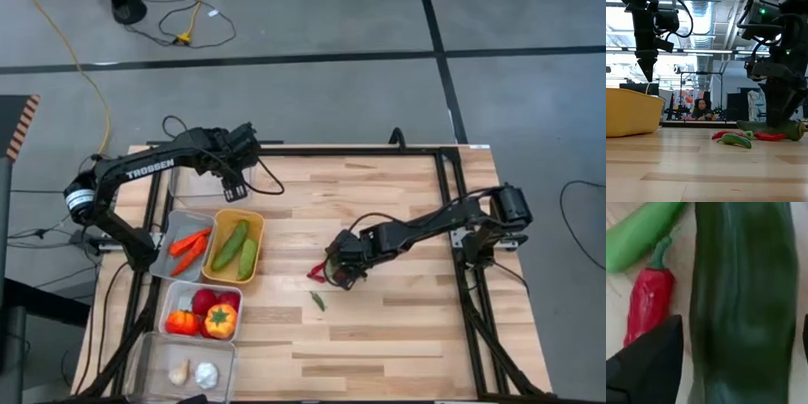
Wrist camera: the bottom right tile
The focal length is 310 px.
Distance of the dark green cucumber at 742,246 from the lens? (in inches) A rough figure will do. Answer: I'd estimate 4in.
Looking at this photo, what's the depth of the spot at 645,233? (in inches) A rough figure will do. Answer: The camera is 5in from the spot at 645,233.
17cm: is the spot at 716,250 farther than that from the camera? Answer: Nope.
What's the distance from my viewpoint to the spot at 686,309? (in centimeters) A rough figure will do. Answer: 13cm, roughly.
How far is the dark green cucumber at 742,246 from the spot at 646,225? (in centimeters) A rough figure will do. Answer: My estimate is 4cm.
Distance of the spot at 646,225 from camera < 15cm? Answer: Yep.
